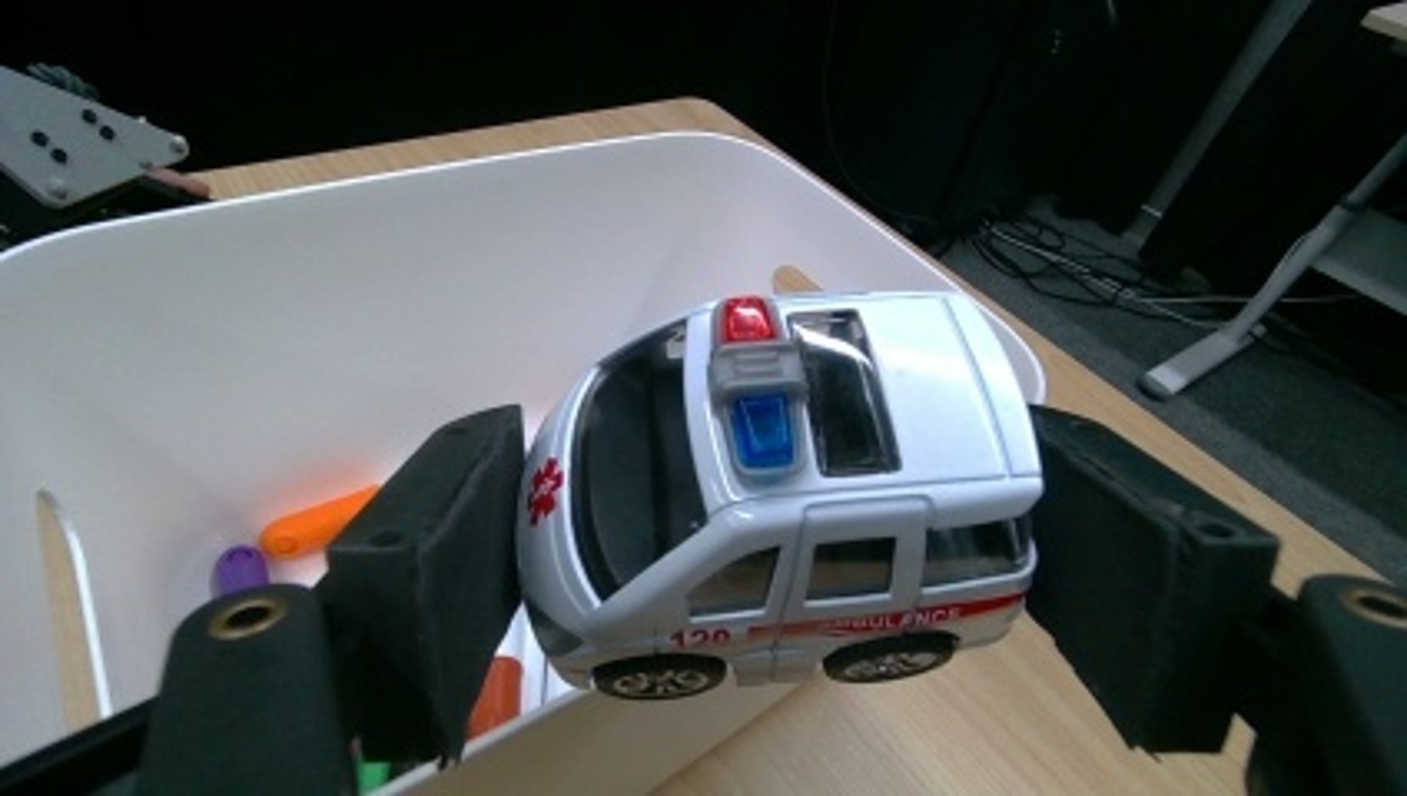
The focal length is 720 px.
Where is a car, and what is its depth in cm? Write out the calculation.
Pixel: (784, 469)
Opposite edges: (520, 512), (1040, 470)
Span in the image = √((1040 − 520)² + (512 − 470)²) = 522 px
True span ≈ 5.9 cm
Distance = focal length × true span ÷ span in the image = 720 × 5.9 ÷ 522 = 8.1 cm
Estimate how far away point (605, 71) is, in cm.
130.1
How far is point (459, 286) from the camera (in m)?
0.260
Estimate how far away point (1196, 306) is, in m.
1.841
